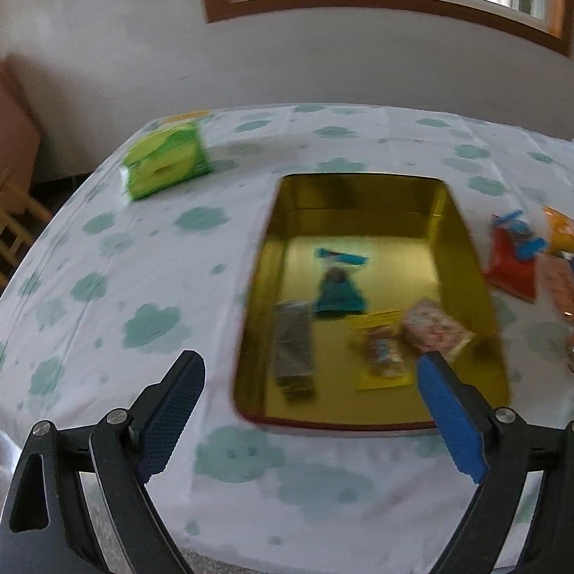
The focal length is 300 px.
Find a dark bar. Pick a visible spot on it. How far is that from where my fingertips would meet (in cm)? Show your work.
Where the fingertips would meet: pixel (310, 351), depth ≈ 13.1 cm
Dark bar: pixel (295, 349), depth ≈ 19.4 cm
Ahead = object depth − fingertip depth = 19.4 − 13.1 = 6.3 cm
Right of the fingertips ≈ -1.0 cm
Down from the fingertips ≈ 1.5 cm
Total distance = √(ahead² + right² + down²) = √(6.3² + (-1.0)² + 1.5²) = 6.6 cm
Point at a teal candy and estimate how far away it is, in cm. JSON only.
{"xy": [340, 295], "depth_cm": 24.5}
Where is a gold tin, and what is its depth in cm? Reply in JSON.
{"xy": [265, 312], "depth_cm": 23.4}
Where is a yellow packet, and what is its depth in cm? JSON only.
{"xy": [381, 356], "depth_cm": 20.5}
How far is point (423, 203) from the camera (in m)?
0.31
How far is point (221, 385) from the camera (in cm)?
21.7
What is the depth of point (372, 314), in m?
0.23
